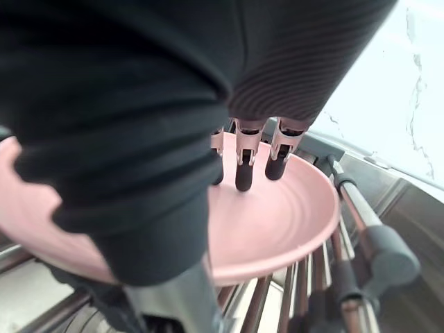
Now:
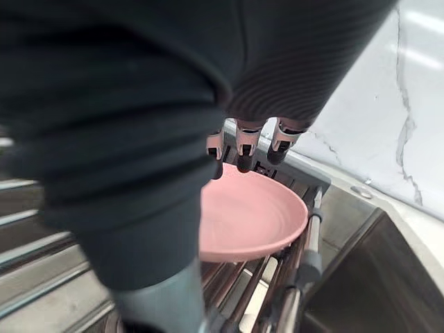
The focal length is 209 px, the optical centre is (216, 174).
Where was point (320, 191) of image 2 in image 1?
[334, 160]
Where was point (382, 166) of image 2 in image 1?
[390, 137]
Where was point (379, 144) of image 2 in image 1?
[388, 111]
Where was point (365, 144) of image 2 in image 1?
[371, 112]
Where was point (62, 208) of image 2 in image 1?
on the gripper
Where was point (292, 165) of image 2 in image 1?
hidden
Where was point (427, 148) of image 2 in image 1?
[439, 114]
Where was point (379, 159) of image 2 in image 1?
[387, 128]
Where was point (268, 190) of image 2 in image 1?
hidden
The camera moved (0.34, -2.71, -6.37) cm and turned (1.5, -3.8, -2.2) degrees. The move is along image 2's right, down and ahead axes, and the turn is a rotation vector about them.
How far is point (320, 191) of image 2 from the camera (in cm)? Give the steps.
Match in image 1: (334, 160)
Lens distortion: small
Corrected for the turn = (334, 160) rotated by (-1.5, 3.8, 2.2) degrees = (353, 170)
Parallax in x = 353 - 320 = 33 px
Pixels from centre = 353 - 216 = 137 px
Depth = (focal length · move right - pixels from centre · move ahead) / parallax = (209 · 0.34 - 137 · (-6.37)) / 33 = (71.06 - (-872.69)) / 33 = 943.75 / 33 = 28.6 cm
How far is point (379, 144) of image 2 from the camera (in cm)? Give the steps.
Match in image 1: (388, 111)
Lens distortion: small
Corrected for the turn = (388, 111) rotated by (-1.5, 3.8, 2.2) degrees = (414, 121)
Parallax in x = 414 - 379 = 35 px
Pixels from centre = 414 - 216 = 198 px
Depth = (focal length · move right - pixels from centre · move ahead) / parallax = (209 · 0.34 - 198 · (-6.37)) / 35 = (71.06 - (-1261.26)) / 35 = 1332.32 / 35 = 38.1 cm
